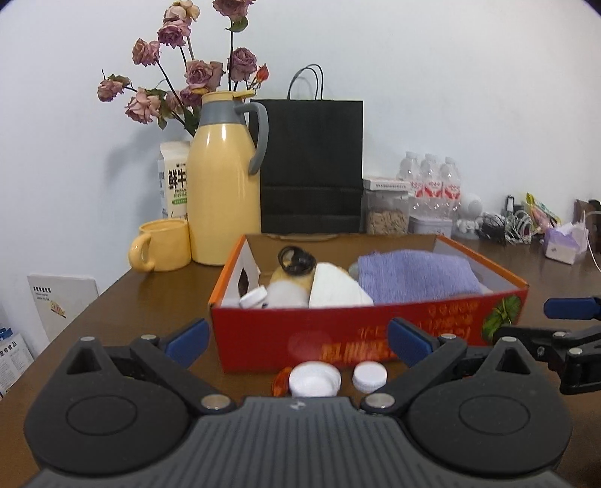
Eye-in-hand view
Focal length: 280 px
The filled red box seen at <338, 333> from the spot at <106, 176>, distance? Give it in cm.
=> Best guess: 80.0 cm.
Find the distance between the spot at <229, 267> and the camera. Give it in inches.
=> The camera is 11.2 in from the spot at <229, 267>.
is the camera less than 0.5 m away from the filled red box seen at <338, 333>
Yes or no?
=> Yes.
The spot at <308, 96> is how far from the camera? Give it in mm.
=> It's 636 mm away.
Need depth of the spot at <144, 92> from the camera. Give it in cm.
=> The depth is 41.7 cm.
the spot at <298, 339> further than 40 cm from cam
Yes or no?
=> No.
